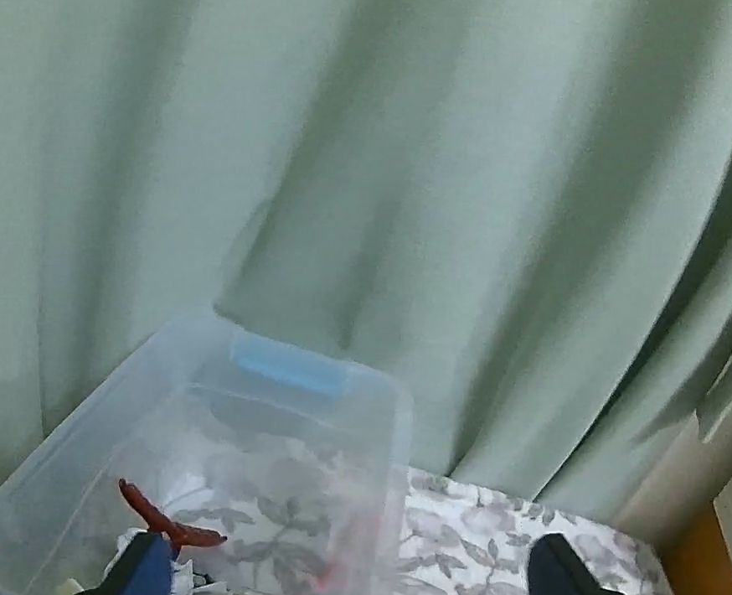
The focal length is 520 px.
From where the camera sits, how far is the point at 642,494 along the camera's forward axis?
55.4cm

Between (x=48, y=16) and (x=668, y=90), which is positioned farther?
(x=668, y=90)

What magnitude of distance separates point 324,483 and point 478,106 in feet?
1.296

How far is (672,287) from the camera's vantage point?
41.7 cm

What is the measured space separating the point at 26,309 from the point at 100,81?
19.2 centimetres

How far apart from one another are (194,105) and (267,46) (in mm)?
75

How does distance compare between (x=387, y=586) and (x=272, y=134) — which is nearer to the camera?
(x=387, y=586)

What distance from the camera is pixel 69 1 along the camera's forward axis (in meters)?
0.282

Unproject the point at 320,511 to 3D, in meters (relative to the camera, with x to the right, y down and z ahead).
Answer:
(-0.045, 0.210, 0.477)

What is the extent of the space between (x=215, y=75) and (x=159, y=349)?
220 millimetres

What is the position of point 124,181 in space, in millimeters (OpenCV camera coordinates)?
(-191, -101, 379)

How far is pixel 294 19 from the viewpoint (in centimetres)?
37.5

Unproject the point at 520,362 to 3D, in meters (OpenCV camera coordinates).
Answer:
(0.153, 0.061, 0.493)

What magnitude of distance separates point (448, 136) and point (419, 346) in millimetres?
200

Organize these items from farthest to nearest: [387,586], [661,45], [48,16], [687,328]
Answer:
[687,328] > [661,45] > [48,16] > [387,586]

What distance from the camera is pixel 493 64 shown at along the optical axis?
1.233 feet

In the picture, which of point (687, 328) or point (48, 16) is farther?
point (687, 328)

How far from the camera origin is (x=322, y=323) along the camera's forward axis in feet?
1.609

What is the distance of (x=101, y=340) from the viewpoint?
1.438ft

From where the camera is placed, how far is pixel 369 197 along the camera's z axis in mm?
428

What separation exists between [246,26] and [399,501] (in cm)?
36.4

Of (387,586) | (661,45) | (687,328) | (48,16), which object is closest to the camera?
(387,586)

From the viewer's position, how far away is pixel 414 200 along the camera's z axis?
0.423 metres
